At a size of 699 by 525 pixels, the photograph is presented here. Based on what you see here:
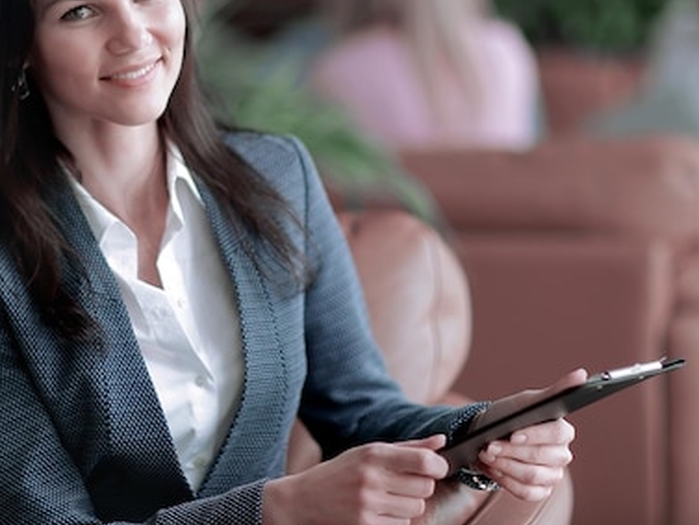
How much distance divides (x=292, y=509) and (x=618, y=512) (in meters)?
1.91

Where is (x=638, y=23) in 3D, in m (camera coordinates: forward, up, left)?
(11.47, 0.84, -1.02)

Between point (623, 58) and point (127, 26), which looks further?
point (623, 58)

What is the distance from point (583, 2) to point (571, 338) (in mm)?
6835

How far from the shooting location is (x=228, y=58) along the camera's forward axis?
538cm

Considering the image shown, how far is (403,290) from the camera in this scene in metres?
3.83

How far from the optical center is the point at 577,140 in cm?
497

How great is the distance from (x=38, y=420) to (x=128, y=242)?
0.26m

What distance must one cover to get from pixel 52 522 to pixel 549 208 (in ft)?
6.07

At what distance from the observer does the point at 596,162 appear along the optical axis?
15.3 feet

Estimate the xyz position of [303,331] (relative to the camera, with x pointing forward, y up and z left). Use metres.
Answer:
(3.38, -0.07, 0.05)

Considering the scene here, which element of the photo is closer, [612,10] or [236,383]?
[236,383]

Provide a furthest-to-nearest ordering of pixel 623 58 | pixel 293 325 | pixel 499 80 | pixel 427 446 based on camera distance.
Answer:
pixel 623 58 > pixel 499 80 > pixel 293 325 > pixel 427 446

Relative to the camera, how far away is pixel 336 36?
25.3 ft

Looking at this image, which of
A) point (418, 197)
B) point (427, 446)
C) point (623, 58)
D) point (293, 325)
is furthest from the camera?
point (623, 58)

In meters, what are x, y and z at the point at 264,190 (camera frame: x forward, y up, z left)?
(3.38, 0.08, 0.09)

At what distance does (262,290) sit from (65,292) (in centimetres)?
24

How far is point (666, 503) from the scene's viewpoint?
4726 millimetres

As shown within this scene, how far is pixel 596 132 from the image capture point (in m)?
7.25

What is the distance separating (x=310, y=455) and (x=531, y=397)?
0.95 meters

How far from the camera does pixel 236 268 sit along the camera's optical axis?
326cm

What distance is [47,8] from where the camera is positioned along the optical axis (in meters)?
3.05

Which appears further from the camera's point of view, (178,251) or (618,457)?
(618,457)
